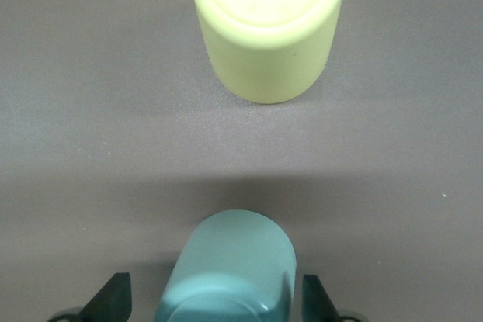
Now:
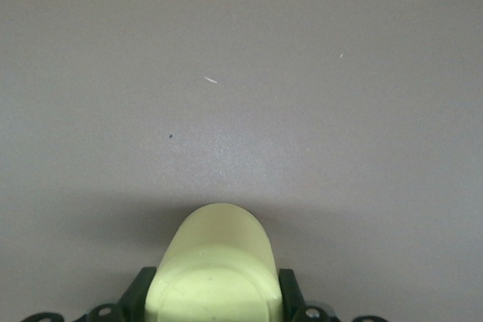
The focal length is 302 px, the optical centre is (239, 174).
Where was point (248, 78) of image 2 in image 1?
out of view
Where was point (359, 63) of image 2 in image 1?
out of view
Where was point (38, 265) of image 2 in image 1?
[78, 82]
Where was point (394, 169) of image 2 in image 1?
out of view
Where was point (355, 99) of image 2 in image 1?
out of view
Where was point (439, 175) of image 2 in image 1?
out of view
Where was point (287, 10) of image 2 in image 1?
out of view
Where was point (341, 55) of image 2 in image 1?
out of view
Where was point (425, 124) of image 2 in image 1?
out of view
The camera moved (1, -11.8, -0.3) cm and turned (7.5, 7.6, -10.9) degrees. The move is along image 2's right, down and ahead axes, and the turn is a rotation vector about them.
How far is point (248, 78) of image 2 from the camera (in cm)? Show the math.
Match in image 1: out of view, so can't triangulate
Estimated depth ≈ 20.7 cm
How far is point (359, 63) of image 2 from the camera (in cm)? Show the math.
Match in image 1: out of view, so can't triangulate
Estimated depth ≈ 21.0 cm
